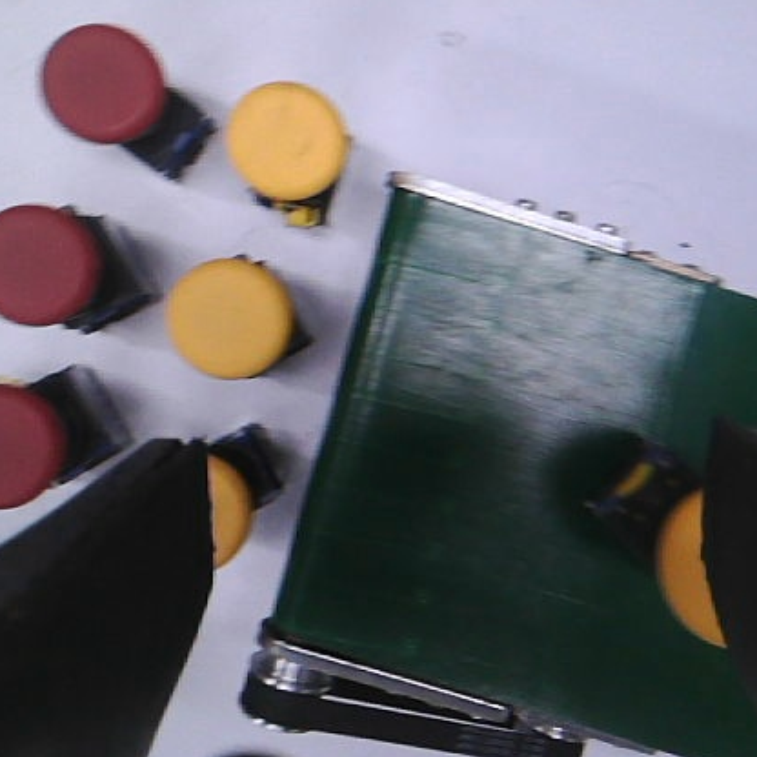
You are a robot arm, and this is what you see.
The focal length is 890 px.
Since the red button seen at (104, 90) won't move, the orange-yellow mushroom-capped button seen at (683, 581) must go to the left in the image to meet it.
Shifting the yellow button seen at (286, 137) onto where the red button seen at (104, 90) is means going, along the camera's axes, 5.5 cm to the left, 1.4 cm up and 0.4 cm back.
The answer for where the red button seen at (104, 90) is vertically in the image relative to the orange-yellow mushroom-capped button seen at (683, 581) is up.
